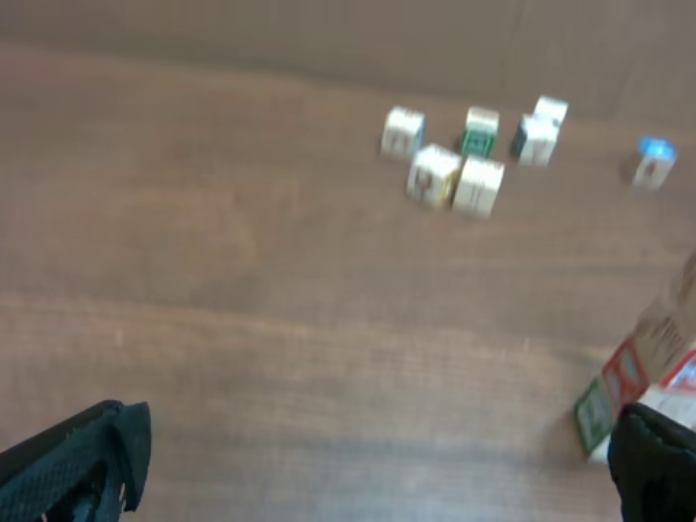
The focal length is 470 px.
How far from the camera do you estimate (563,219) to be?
0.388 meters

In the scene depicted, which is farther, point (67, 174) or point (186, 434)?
point (67, 174)

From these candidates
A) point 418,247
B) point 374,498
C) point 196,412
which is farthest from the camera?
point 418,247

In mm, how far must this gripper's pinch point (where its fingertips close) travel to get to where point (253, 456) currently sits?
136

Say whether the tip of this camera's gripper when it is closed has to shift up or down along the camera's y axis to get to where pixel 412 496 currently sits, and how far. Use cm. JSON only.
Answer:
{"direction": "down", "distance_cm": 7.0}

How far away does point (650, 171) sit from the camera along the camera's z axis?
44.0 cm

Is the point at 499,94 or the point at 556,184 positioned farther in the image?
the point at 499,94

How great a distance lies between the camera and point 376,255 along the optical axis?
0.326m

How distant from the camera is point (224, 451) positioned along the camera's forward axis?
0.212 m

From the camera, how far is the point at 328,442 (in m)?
0.220

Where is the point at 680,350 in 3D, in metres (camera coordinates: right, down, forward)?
(0.128, 0.034, 0.176)

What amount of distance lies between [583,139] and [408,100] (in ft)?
0.660

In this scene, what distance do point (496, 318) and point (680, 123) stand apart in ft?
1.531

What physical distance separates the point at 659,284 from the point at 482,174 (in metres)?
0.152

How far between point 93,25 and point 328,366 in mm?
513

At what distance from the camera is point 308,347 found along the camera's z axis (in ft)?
0.856

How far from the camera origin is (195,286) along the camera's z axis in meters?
0.287

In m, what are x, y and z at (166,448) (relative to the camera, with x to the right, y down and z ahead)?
(-0.081, 0.084, 0.210)

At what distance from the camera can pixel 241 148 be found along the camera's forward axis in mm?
419

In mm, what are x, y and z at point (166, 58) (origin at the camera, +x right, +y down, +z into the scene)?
(-213, -238, 556)

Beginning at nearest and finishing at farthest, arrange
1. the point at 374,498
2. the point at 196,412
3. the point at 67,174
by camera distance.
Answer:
the point at 374,498 → the point at 196,412 → the point at 67,174

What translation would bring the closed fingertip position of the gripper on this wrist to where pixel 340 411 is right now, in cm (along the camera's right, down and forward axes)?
(-0.5, 4.0, 13.8)

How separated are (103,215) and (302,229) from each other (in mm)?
138

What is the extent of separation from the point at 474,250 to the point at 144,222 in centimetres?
23.5

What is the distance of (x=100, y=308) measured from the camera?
0.267 m

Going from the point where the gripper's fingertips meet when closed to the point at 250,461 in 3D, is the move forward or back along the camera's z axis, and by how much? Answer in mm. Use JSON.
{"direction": "forward", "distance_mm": 115}

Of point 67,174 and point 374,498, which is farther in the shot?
point 67,174
